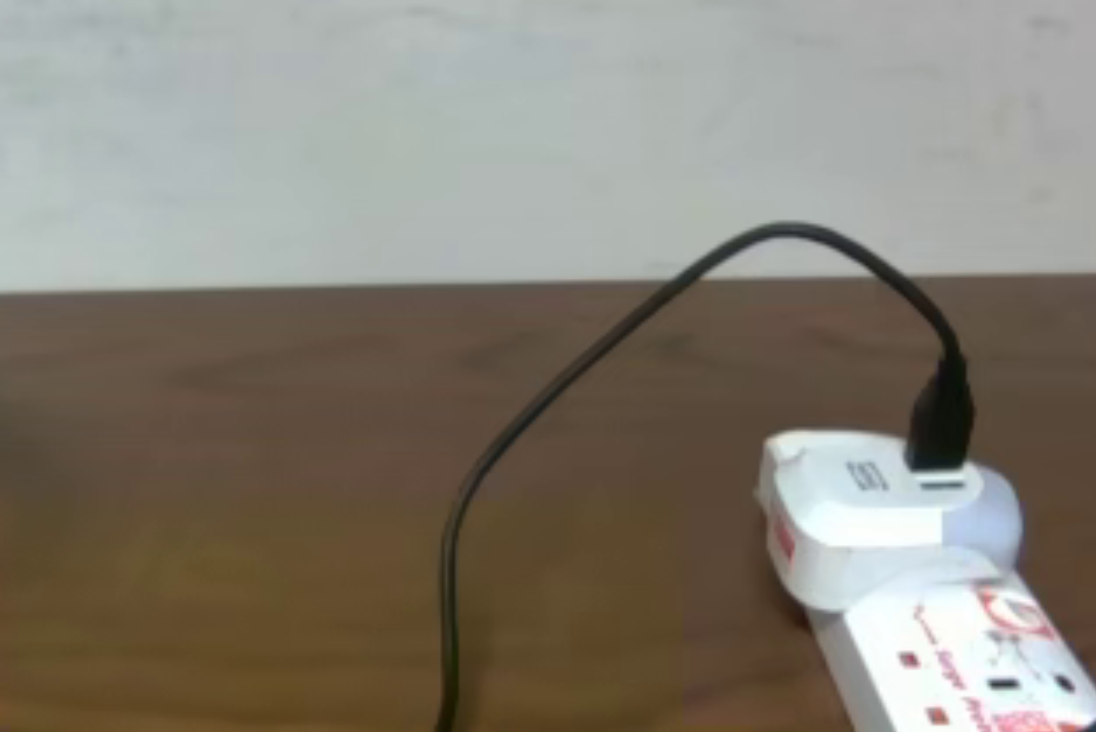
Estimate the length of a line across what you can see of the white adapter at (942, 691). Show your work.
Physical span: about 6.2 cm
Edges: (859, 729), (1057, 640)
Span in the image = sqrt((1057 - 859)^2 + (729 - 640)^2) = 217 px
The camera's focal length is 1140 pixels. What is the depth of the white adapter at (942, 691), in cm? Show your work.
Depth = focal length * physical span / span in the image = 1140 * 6.2 / 217 = 32.6 cm
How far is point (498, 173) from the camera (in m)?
0.58
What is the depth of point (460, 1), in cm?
53.7
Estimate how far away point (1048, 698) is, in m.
0.29
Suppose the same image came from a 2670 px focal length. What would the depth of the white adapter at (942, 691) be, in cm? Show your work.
Depth = focal length * physical span / span in the image = 2670 * 6.2 / 217 = 76.3 cm
